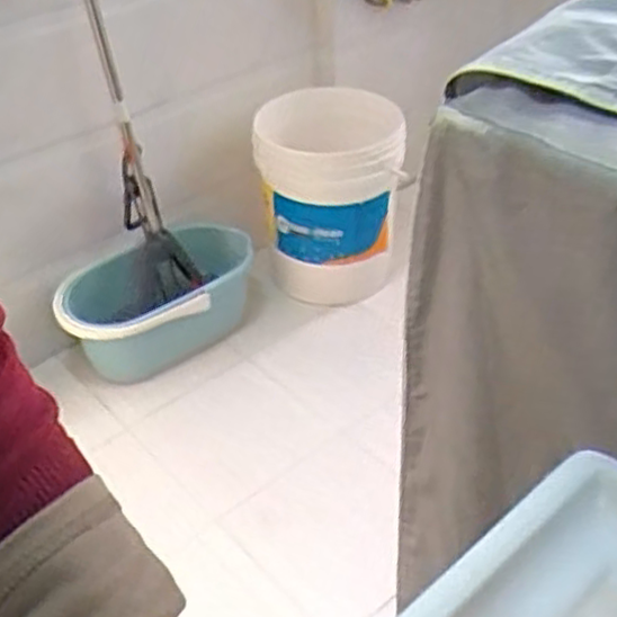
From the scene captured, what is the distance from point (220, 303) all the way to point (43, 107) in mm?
549

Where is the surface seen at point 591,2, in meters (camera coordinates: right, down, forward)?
(0.220, -0.238, 0.615)

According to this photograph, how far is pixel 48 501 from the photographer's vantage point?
31.4 centimetres

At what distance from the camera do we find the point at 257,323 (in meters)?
1.908

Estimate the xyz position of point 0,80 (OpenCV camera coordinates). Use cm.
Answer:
(-56.6, -41.9, 144.0)

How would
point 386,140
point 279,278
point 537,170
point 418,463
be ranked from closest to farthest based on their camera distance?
point 537,170
point 418,463
point 386,140
point 279,278

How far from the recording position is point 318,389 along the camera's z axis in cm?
159.8

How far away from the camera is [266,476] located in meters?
1.477

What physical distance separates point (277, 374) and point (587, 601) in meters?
1.262

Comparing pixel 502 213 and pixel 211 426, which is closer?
pixel 502 213

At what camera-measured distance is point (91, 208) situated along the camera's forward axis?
1.570m

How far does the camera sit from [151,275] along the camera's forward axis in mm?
1679

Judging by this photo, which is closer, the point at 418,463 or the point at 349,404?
the point at 418,463

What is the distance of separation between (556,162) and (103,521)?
1.022 feet

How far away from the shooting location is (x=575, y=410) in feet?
1.722

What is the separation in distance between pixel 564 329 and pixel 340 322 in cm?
129.1

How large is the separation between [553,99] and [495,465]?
26.9 centimetres

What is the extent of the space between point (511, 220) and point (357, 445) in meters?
1.043

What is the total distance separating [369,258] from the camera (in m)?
1.777

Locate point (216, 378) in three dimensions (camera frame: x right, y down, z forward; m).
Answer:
(-0.196, 0.150, 1.688)

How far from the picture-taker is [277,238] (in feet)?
5.786

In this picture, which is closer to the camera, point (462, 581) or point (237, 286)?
point (462, 581)

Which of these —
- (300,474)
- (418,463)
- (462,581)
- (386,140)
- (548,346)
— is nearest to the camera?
(462,581)
